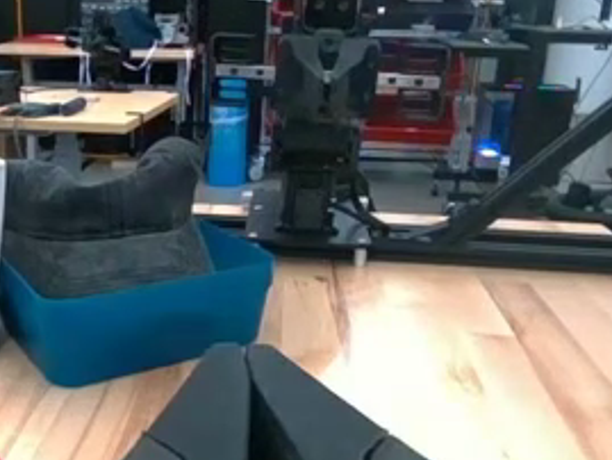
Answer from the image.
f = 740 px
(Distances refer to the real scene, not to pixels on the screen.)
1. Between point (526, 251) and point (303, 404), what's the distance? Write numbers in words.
seventy-five centimetres
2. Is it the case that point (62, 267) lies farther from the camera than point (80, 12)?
no
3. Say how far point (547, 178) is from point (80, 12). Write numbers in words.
four hundred ninety-six centimetres
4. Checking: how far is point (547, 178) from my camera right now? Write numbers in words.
seventy-seven centimetres
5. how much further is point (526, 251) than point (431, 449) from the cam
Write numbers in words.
thirty-four centimetres
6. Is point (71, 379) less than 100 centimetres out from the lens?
yes
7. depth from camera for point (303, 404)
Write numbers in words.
eight centimetres
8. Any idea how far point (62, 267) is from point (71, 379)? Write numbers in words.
nine centimetres
